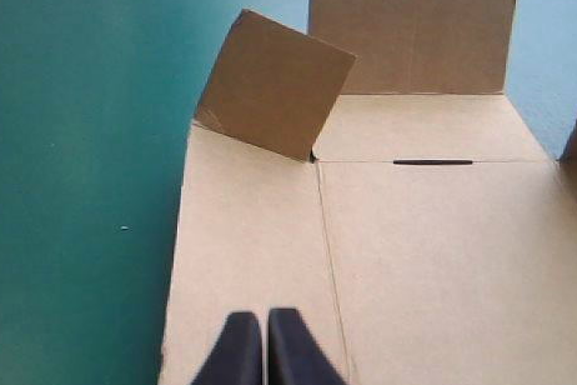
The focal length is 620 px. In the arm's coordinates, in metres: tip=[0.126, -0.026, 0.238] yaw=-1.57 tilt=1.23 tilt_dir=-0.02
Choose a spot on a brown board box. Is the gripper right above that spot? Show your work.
Brown board box: pixel (477, 289)
Going straight down, the gripper lands: below the picture
Offset right in the picture ~ 0.140 m
Offset up in the picture ~ 0.169 m
Picture right, in the arm's axes = (cos(yaw), sin(yaw)) = (cos(-1.57), sin(-1.57)) = (0.001, -1.000)
Picture up, in the arm's axes = (-sin(yaw), cos(yaw)) = (1.000, 0.001)
Move = offset right * picture right + offset up * picture up = 0.140 * (0.001, -1.000) + 0.169 * (1.000, 0.001) = (0.169, -0.140) m
New position = tip + move = (0.126, -0.026) + (0.169, -0.140) = (0.295, -0.166) m
Length of the move = sqrt(0.169**2 + (-0.140)**2) = 0.219 m
Lined up (within 0.02 m)? 0.219 >= 0.02, so no
